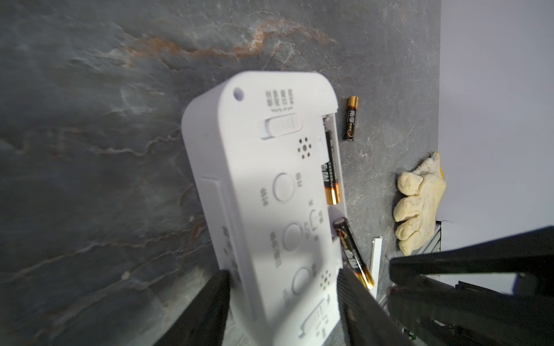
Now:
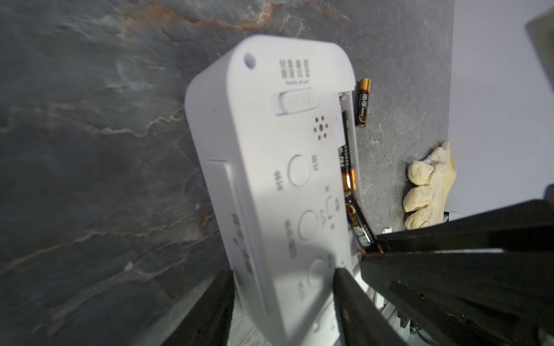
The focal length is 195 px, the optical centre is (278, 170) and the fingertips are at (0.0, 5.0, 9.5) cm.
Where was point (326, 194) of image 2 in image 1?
[310, 208]
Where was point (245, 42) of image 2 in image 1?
[235, 77]
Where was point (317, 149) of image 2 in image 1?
[301, 167]
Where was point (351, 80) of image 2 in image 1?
[333, 103]
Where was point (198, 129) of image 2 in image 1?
[192, 149]
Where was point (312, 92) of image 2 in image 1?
[296, 116]
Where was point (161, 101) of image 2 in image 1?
[160, 123]
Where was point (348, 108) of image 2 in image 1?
[331, 128]
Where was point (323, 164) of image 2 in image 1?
[307, 180]
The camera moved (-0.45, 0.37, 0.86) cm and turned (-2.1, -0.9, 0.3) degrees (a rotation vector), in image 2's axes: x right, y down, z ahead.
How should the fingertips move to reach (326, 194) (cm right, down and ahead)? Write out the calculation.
In image 1: (310, 208)
Lens distortion: small
Without the rotation = (310, 208) rotated by (2.1, 0.9, -0.3) degrees = (313, 201)
Disparity in x = 313 - 326 = -13 px
Pixels from centre = 313 - 278 = 35 px
Depth = (focal length · move right - pixels from centre · move ahead) / disparity = (195 · (-0.45) - 35 · 0.86) / (-13) = (-87.75 - 30.1) / (-13) = -117.85 / (-13) = 9.1 cm
Right of the camera = (x - centre x) · depth / focal length = (326 - 278) · 9.1 / 195 = 2.2 cm
Down from the camera = (y - centre y) · depth / focal length = (194 - 170) · 9.1 / 195 = 1.1 cm
From the fingertips = (right, down, depth) - fingertips = (2.2, 1.1, 9.1) - (0.0, 5.0, 9.5) = (2.2, -3.9, -0.4) cm
Is that point where the fingertips would close? no
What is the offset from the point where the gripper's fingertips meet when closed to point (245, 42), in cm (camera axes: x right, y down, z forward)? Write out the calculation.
In image 1: (235, 77)
Lens distortion: small
Without the rotation = (235, 77) rotated by (2.1, 0.9, -0.3) degrees = (237, 69)
Disparity in y = 69 - 42 = 27 px
Pixels from centre = 69 - 170 = -101 px
Depth = (focal length · move down - pixels from centre · move ahead) / disparity = (195 · 0.37 - (-101) · 0.86) / 27 = (72.15 - (-86.86)) / 27 = 159.01 / 27 = 5.9 cm
Right of the camera ≈ -1.0 cm
Down from the camera ≈ -3.6 cm
From the fingertips = (right, down, depth) - fingertips = (-1.0, -3.6, 5.9) - (0.0, 5.0, 9.5) = (-1.0, -8.6, -3.6) cm
Is that point where the fingertips would close? no
